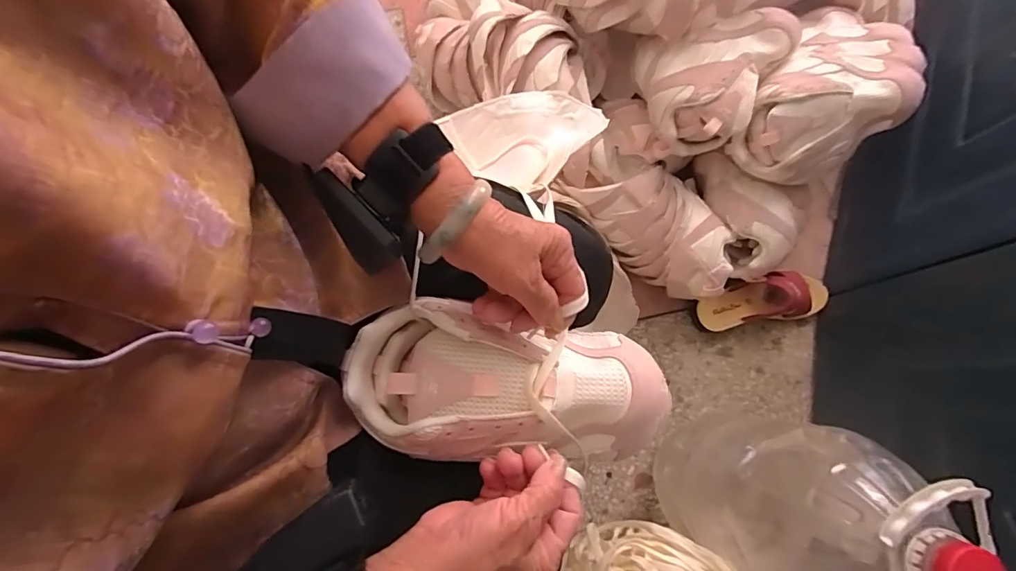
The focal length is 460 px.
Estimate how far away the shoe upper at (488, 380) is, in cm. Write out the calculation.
Endpoints: (343, 370), (671, 406)
Physical size ≈ 25.3 cm
Apparent size = √((671 − 343)² + (406 − 370)²) = 330 px
Depth = focal length × physical size ÷ apparent size = 460 × 25.3 ÷ 330 = 35.3 cm
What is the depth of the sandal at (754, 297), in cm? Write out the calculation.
Endpoints: (695, 310), (828, 289)
Physical size ≈ 22.6 cm
Apparent size = √((828 − 695)² + (310 − 289)²) = 135 px
Depth = focal length × physical size ÷ apparent size = 460 × 22.6 ÷ 135 = 77.0 cm
